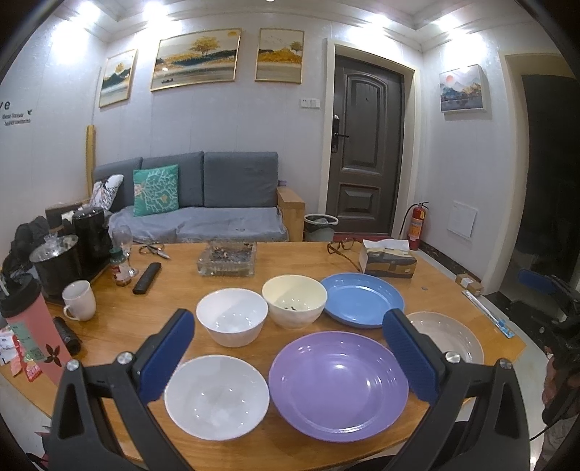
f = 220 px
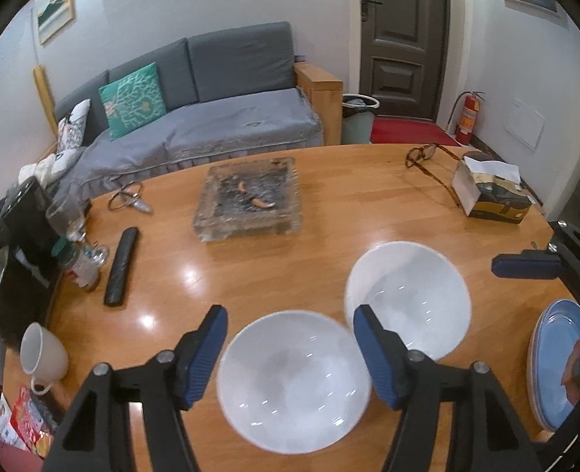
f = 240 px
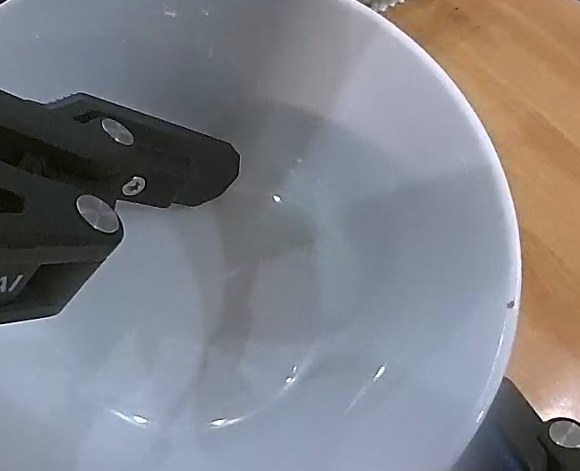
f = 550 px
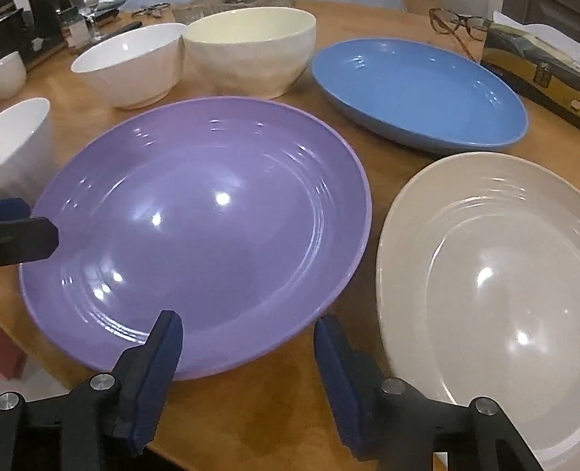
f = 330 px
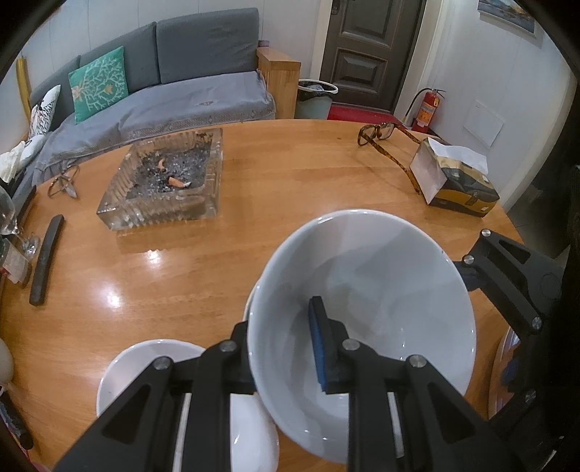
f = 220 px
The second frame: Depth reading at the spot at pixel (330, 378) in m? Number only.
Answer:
0.192
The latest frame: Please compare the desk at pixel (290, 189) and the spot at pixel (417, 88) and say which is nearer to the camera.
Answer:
desk at pixel (290, 189)
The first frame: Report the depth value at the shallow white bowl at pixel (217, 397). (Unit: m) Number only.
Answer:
0.224
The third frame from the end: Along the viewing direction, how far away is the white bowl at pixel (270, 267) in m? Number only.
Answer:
0.137
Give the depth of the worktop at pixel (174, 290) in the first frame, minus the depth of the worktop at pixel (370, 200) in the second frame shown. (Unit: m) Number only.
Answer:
0.094
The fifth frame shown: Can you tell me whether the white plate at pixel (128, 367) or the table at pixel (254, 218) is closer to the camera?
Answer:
white plate
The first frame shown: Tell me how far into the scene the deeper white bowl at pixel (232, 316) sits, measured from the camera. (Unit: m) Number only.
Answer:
0.390
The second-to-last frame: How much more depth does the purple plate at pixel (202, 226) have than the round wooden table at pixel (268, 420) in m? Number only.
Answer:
0.056
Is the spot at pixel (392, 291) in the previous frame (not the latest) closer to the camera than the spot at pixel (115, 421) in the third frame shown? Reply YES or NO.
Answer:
NO.
